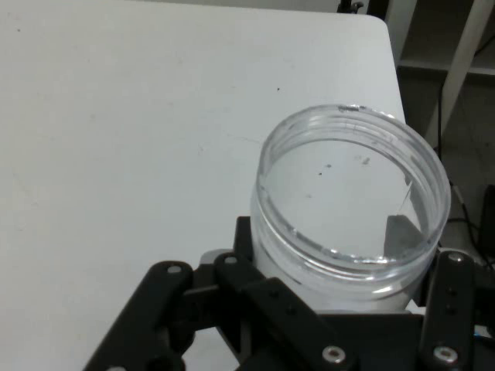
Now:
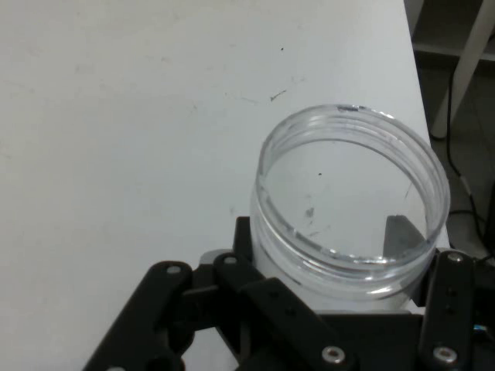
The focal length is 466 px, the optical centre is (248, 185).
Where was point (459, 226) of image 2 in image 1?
[453, 233]
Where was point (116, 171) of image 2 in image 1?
[135, 210]
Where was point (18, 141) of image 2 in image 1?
[45, 186]
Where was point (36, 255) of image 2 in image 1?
[70, 292]
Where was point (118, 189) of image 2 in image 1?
[138, 228]
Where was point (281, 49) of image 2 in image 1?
[277, 89]
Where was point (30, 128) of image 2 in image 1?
[55, 173]
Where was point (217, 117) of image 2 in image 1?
[223, 155]
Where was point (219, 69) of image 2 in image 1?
[222, 109]
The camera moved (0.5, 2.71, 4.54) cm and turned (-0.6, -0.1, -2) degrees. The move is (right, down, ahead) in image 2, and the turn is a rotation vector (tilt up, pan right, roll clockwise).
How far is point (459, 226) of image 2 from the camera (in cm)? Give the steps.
Match in image 1: (453, 233)
Lens distortion: small
Without the rotation = (453, 233) rotated by (0.6, 0.1, 2) degrees = (452, 235)
Shift in y = 235 - 226 = 9 px, too small to triangulate
Depth by eye ≈ 102.2 cm
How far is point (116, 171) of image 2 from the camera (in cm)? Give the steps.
Match in image 1: (135, 210)
Lens distortion: small
Without the rotation = (135, 210) rotated by (0.6, 0.1, 2) degrees = (135, 201)
Shift in y = 201 - 171 = 30 px
Pixels from centre = 201 - 185 = 16 px
Depth = (focal length · move down - pixels from centre · move ahead) / shift = (466 · 2.71 - 16 · 4.54) / 30 = (1262.86 - 72.64) / 30 = 1190.22 / 30 = 39.7 cm
